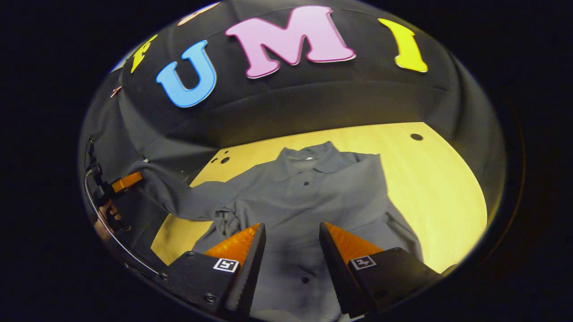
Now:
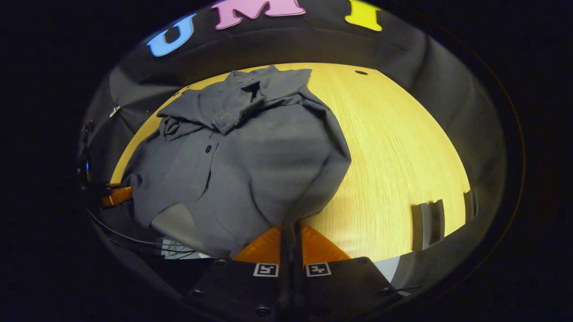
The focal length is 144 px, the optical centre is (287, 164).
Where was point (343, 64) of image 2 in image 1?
[393, 123]
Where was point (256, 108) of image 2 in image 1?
hidden
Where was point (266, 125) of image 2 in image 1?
hidden
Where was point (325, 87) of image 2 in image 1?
[402, 182]
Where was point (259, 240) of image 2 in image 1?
on the gripper
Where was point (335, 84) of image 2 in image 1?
[408, 171]
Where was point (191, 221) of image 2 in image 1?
out of view
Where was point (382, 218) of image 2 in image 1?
out of view
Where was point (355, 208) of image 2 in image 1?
out of view
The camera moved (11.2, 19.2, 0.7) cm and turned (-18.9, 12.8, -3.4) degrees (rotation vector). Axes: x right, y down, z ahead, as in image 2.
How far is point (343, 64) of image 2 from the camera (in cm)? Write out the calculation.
Same point in image 1: (393, 123)
Lens distortion: too large to triangulate
Estimated depth ≈ 47.9 cm
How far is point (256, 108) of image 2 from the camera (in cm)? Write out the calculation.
Same point in image 1: hidden, so can't triangulate
Estimated depth ≈ 23.7 cm
